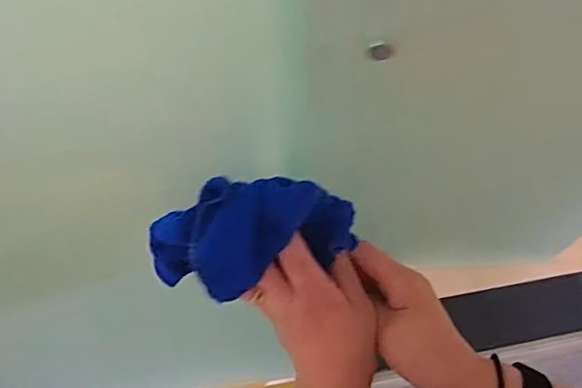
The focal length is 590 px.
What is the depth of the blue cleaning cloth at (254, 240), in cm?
34.1
